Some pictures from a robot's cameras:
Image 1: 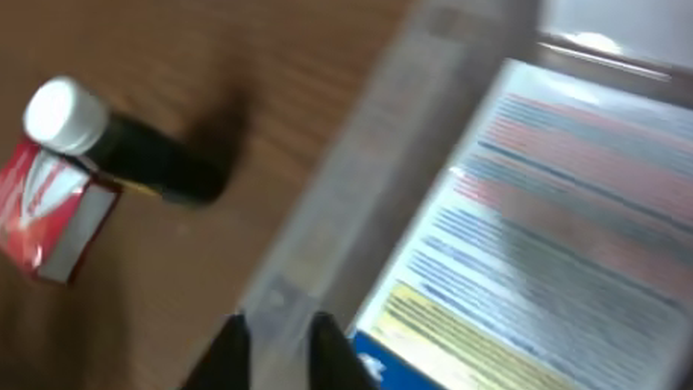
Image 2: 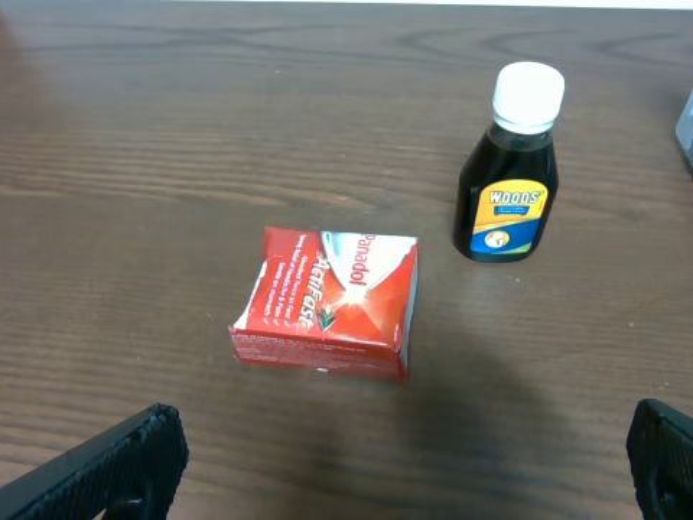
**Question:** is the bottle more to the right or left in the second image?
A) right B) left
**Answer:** A

